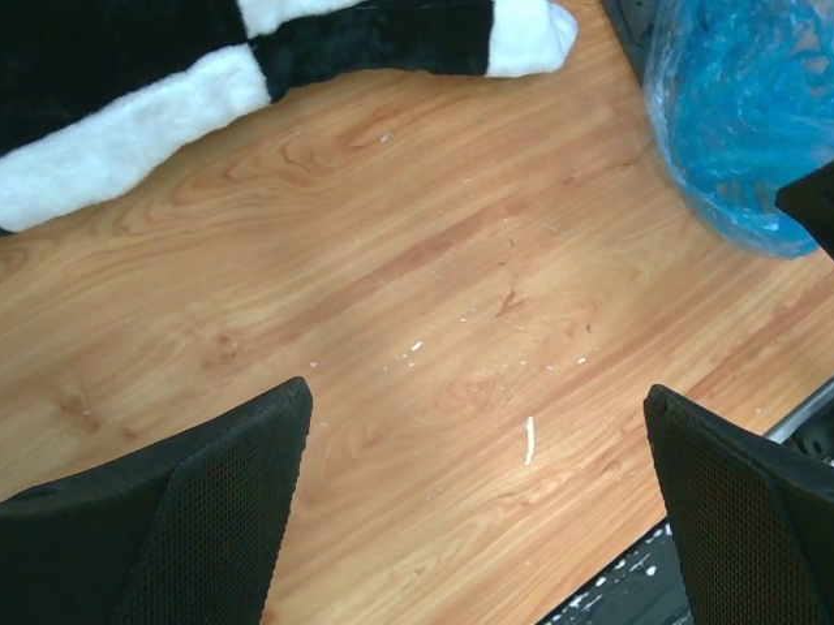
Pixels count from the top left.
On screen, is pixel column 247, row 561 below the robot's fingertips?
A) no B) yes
B

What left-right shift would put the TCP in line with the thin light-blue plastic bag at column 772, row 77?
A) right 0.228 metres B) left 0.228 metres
A

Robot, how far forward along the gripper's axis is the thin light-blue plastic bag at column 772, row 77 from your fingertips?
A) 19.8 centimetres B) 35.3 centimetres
B

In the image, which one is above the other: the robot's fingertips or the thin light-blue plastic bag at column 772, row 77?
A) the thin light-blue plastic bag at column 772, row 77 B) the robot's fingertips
A

